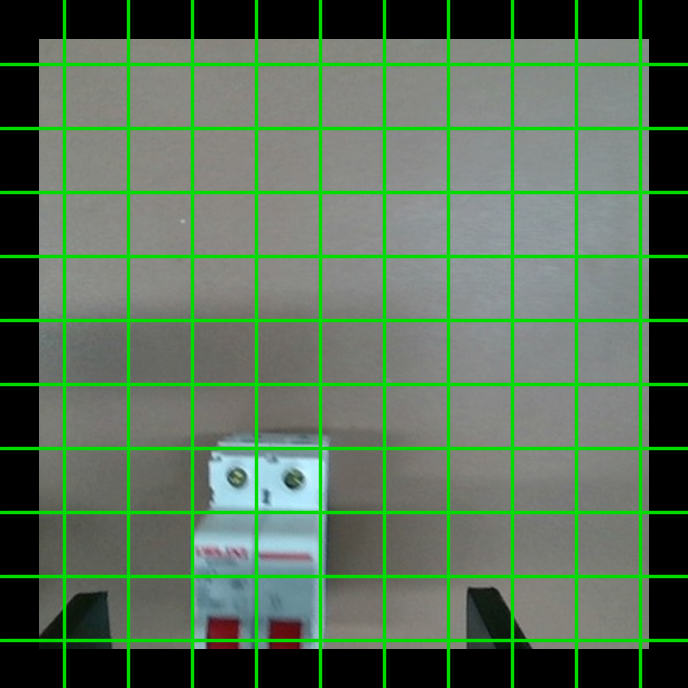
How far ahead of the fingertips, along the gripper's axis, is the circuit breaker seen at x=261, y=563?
Still 11 millimetres.
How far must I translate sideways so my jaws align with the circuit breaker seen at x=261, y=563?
Around 8 millimetres left.
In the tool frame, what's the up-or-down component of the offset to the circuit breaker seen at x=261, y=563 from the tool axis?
A correction of 6 millimetres up.
